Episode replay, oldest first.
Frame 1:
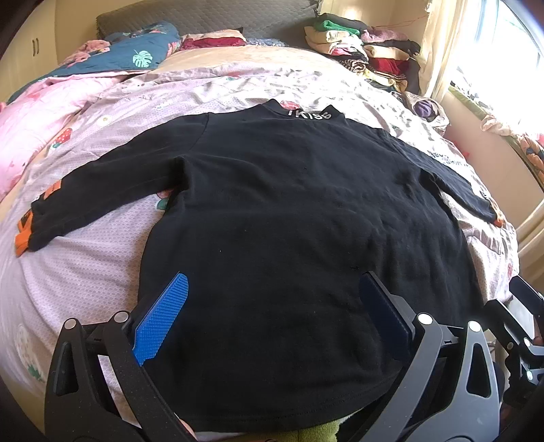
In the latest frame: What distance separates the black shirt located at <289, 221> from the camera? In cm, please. Approx. 20.2 cm.
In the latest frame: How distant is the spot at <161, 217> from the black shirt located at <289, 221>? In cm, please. Approx. 12.5 cm.
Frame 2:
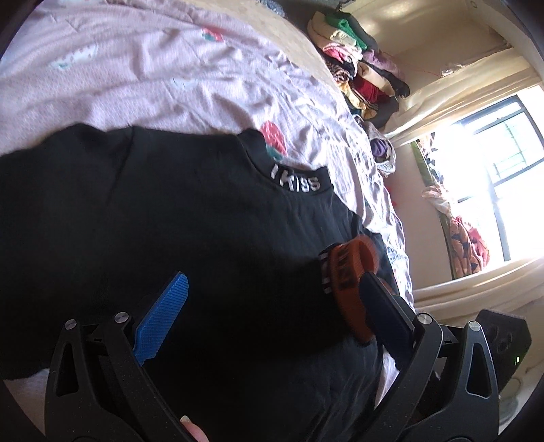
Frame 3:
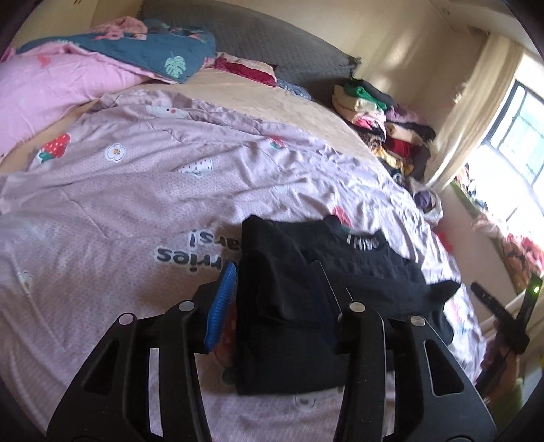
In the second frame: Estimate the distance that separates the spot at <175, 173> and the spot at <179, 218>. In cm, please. Approx. 3.6 cm.
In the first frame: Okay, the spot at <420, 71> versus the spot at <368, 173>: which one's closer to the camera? The spot at <368, 173>.
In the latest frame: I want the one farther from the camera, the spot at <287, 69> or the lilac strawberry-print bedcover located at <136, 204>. The spot at <287, 69>.
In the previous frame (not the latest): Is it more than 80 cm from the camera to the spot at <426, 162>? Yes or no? Yes.
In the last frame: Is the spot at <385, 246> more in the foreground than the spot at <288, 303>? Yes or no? No.
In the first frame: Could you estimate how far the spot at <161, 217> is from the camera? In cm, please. Approx. 18.4 cm.
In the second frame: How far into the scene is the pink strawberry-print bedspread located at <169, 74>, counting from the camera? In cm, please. Approx. 17.8 cm.
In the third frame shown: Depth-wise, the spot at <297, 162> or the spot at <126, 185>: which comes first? The spot at <126, 185>.
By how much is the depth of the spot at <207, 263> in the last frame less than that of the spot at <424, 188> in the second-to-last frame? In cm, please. 119.3 cm.
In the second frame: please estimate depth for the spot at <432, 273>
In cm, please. Approx. 126.2 cm.
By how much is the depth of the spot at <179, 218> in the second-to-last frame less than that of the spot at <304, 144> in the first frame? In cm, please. 15.9 cm.
